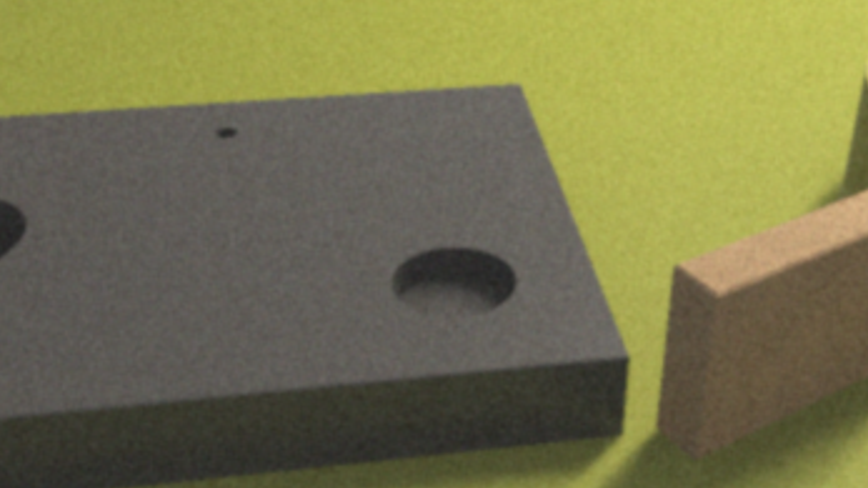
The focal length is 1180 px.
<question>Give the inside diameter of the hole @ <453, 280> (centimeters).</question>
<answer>3.5 cm</answer>
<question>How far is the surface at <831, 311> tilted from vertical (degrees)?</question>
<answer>0°</answer>
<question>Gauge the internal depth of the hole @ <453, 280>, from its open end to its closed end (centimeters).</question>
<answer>1.0 cm</answer>
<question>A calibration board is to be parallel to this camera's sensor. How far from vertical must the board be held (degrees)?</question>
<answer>32°</answer>
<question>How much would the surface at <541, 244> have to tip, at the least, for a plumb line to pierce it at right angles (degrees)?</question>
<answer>0°</answer>
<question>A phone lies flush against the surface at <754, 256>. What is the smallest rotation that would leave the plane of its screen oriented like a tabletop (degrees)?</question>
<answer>0°</answer>
